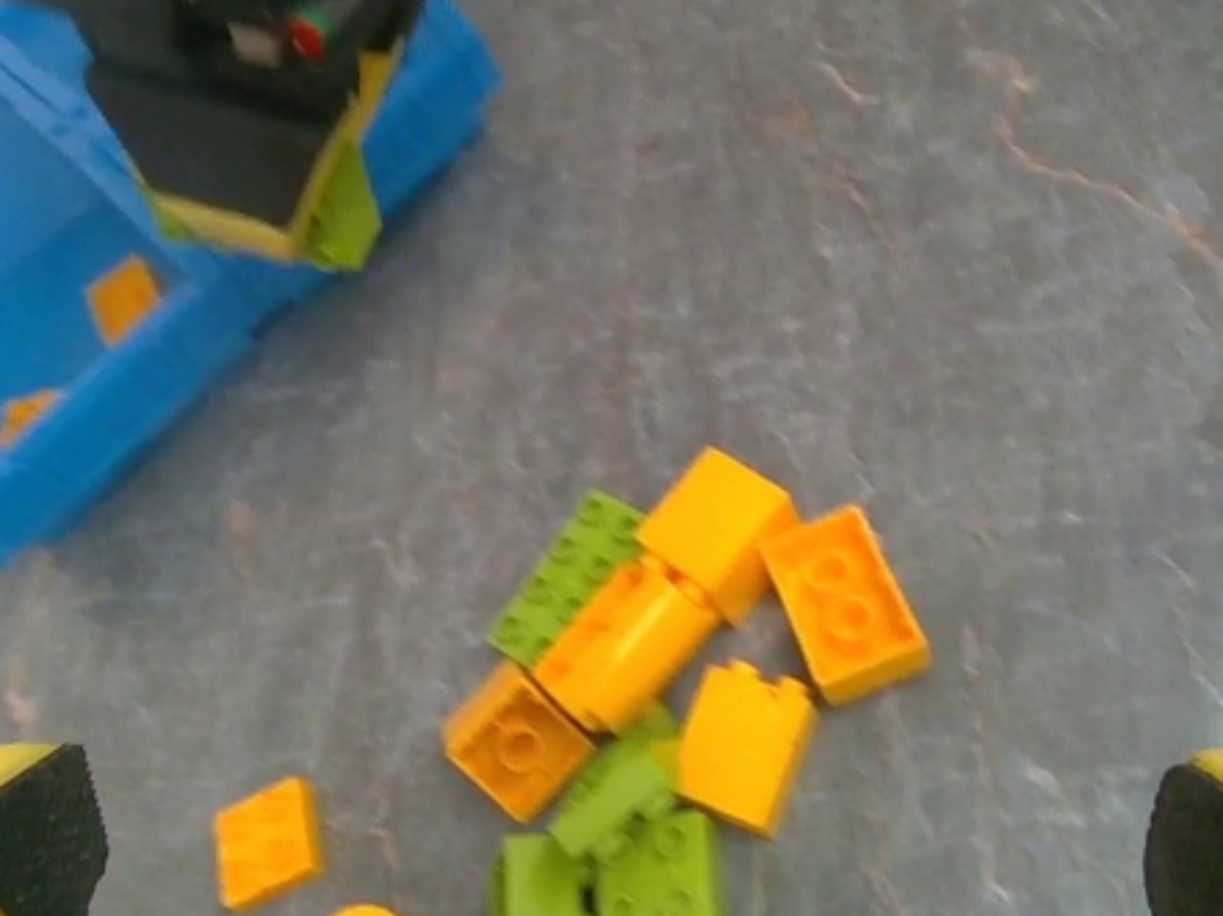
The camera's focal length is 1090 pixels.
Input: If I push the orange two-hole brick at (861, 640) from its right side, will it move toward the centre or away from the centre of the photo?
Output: Toward the centre
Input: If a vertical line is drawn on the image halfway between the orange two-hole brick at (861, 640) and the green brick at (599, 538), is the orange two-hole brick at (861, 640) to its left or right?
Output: Right
